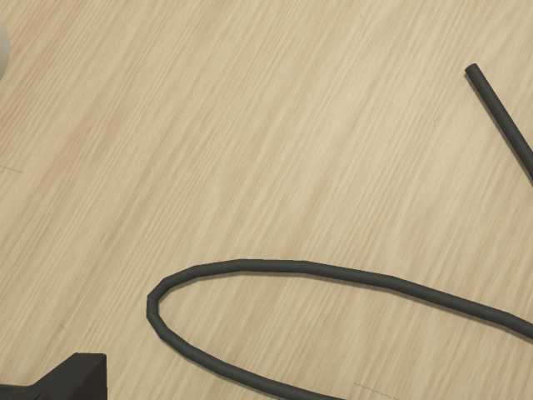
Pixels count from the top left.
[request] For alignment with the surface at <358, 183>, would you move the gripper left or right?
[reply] right
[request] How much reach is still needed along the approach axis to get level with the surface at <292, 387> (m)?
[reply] 0.084
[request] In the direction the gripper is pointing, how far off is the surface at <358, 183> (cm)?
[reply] 11.6
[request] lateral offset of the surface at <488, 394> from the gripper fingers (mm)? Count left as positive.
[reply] -70
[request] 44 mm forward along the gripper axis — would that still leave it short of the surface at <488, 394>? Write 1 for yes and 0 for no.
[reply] 1
